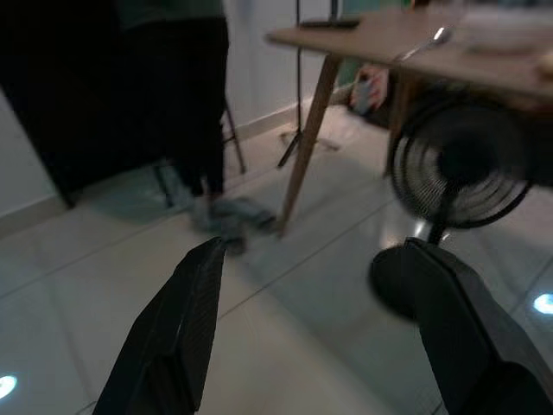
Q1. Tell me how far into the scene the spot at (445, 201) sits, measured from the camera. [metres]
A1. 0.869

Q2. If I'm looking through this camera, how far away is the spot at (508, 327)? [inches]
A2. 2.9

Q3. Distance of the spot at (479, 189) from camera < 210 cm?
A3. Yes

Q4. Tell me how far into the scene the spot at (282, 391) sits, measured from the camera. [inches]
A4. 33.0

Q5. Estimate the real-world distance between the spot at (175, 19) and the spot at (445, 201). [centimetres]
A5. 85.0

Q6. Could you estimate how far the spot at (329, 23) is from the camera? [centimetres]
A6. 90.4

